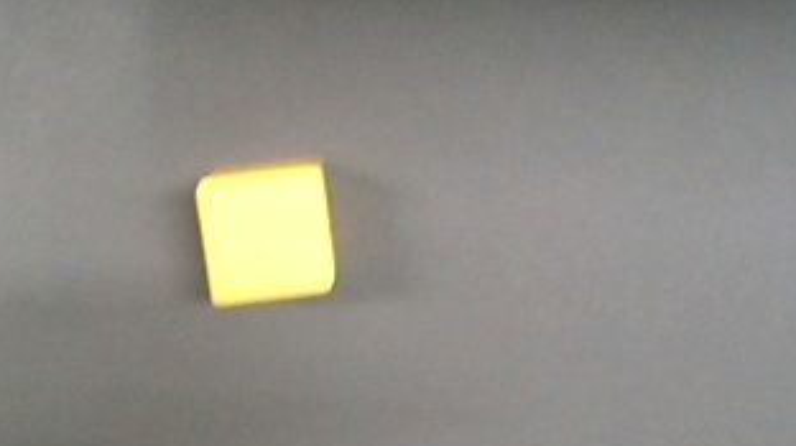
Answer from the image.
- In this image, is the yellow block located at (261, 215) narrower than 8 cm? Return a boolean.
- true
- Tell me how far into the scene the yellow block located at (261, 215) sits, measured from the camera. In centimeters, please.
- about 39.1 cm
